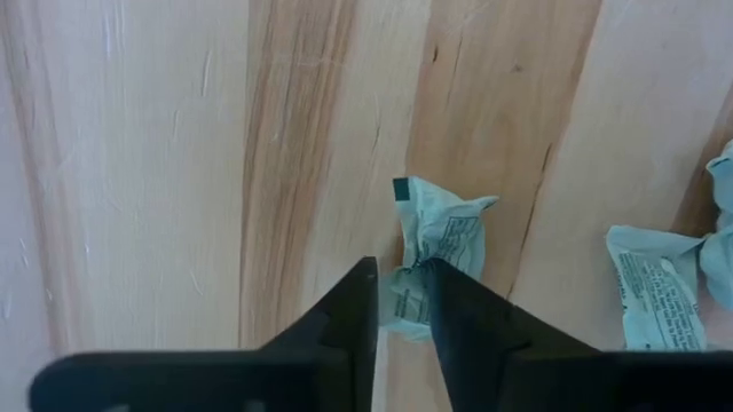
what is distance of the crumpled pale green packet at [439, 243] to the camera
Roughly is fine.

roughly 4 in

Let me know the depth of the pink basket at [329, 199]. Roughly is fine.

This photo doesn't show any pink basket.

